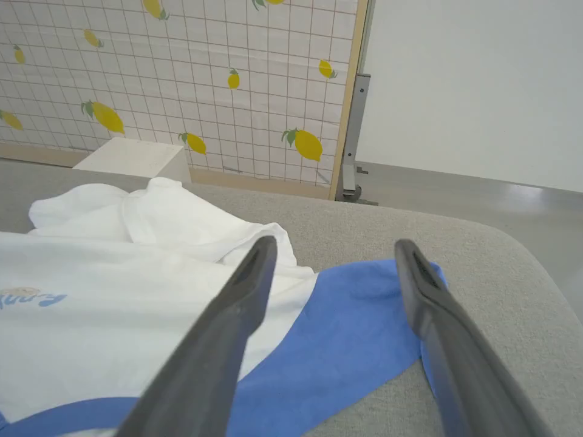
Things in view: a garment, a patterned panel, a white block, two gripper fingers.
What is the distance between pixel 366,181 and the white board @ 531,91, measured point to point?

0.619 m

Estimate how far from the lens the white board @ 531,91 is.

0.819 m

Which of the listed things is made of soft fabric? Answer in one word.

Garment

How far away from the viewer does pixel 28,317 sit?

0.251 m

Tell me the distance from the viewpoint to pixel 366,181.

1.209 m

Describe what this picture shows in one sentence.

Two dark gripper fingers reach over a grey surface where a white and blue garment lies, with a lemon-patterned grid panel standing behind it.

